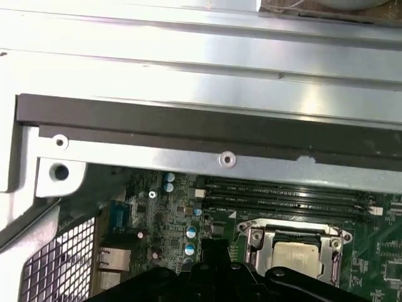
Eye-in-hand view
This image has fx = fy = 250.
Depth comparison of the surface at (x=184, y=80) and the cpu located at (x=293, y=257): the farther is the surface at (x=184, y=80).
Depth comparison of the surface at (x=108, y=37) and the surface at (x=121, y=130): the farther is the surface at (x=108, y=37).
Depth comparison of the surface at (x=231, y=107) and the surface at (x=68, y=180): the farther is the surface at (x=231, y=107).
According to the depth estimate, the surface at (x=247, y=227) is 21.9 centimeters from the camera.
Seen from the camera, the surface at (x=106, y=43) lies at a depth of 24.5 centimeters.
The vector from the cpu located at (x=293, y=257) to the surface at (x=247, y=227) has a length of 4.5 centimeters.
